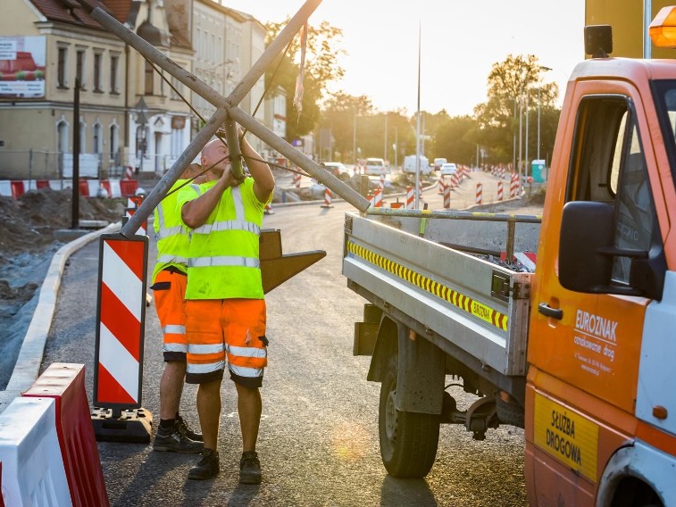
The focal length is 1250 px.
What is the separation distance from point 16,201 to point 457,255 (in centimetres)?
2957

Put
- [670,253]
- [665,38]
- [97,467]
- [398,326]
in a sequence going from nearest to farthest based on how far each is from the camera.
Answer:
1. [670,253]
2. [665,38]
3. [97,467]
4. [398,326]

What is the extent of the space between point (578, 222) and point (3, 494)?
1.94 metres

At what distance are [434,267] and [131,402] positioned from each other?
2980 mm

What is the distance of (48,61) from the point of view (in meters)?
69.3

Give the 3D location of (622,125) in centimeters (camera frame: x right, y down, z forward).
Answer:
(102, -46, 443)

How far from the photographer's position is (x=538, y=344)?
4603 millimetres

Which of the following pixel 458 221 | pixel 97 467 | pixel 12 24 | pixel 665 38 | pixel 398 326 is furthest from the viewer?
pixel 12 24

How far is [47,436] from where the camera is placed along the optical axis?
15.4 feet

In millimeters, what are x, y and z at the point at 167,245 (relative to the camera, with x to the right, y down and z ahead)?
(-1111, -49, 8127)

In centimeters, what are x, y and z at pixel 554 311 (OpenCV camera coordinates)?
(77, 21, 442)

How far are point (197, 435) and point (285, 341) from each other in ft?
14.5

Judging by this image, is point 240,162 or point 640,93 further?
point 240,162

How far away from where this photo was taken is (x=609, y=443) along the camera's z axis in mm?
3983

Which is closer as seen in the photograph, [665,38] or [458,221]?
[665,38]

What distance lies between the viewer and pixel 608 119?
4570 mm

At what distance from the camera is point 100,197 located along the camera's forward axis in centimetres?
4150

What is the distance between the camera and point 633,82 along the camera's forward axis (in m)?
4.17

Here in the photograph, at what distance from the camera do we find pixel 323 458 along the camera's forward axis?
7.48 m

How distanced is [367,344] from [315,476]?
1077mm

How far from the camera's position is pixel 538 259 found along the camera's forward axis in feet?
15.4

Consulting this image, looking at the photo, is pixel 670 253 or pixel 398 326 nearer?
pixel 670 253

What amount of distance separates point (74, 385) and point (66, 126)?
221ft
